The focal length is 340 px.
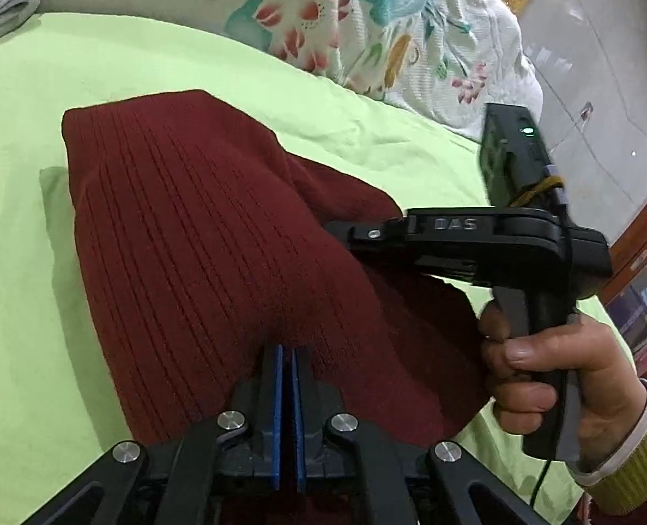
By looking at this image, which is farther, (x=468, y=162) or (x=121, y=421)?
(x=468, y=162)

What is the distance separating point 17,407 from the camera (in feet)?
0.298

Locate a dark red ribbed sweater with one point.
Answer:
(191, 242)

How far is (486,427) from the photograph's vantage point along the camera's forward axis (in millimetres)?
234

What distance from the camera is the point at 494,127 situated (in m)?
0.177

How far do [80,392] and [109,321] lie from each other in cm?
5.3

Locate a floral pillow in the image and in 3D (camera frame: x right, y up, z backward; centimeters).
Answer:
(344,2), at (5.0, 43.1, -43.9)

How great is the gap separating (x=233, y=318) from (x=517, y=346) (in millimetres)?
147

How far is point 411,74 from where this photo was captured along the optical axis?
59.7cm

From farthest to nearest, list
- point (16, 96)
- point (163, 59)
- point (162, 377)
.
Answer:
1. point (163, 59)
2. point (16, 96)
3. point (162, 377)

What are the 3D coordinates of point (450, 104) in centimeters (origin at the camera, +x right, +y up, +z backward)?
(30.7, 36.7, -69.2)

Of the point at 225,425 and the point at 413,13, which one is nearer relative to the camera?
the point at 225,425

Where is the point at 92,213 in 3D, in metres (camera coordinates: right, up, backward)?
(-0.096, 0.021, -0.116)

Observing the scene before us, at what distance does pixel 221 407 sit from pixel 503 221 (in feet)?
0.478

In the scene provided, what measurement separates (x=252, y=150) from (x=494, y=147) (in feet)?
0.510

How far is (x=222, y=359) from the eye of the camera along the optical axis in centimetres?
9.7

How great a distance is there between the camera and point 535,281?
15.7 cm

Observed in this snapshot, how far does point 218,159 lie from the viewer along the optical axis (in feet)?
0.467

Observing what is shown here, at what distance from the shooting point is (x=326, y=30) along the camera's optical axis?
46.7cm
